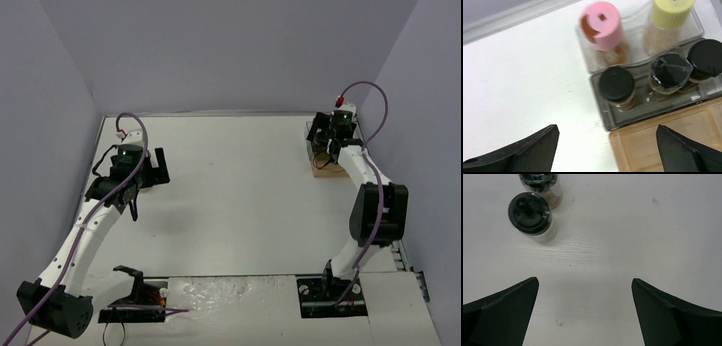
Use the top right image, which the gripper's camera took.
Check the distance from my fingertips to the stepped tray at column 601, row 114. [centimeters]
8.4 cm.
